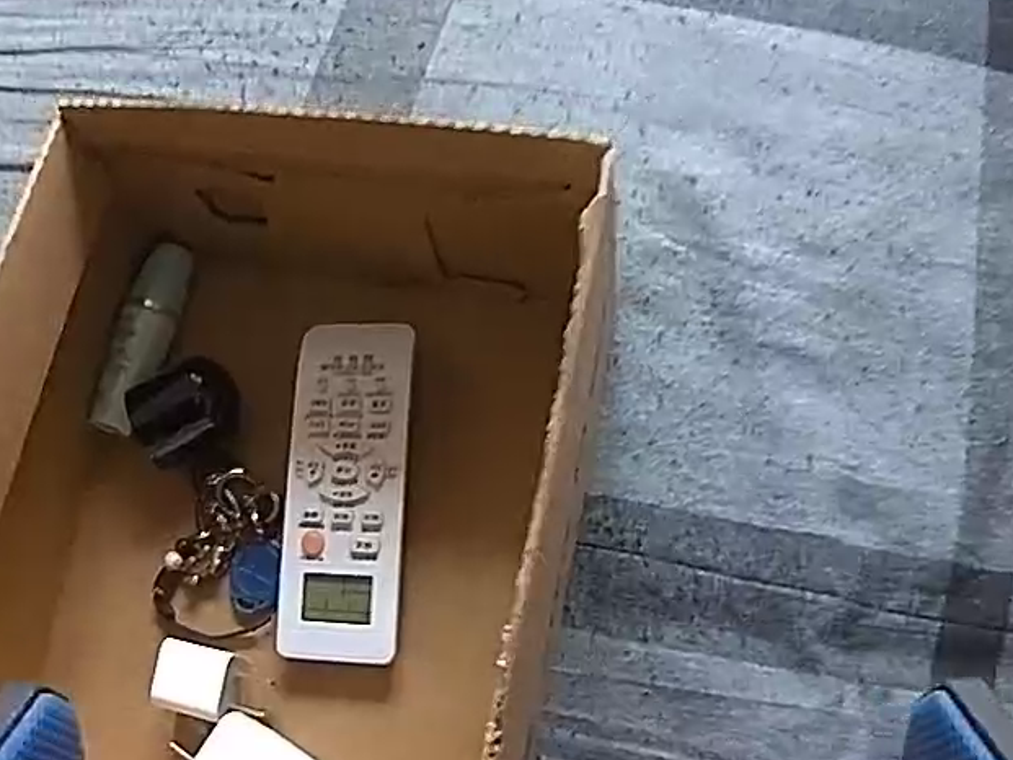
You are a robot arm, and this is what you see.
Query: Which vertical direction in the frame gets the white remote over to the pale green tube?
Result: up
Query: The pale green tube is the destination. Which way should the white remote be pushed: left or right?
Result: left
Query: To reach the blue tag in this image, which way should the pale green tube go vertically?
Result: down
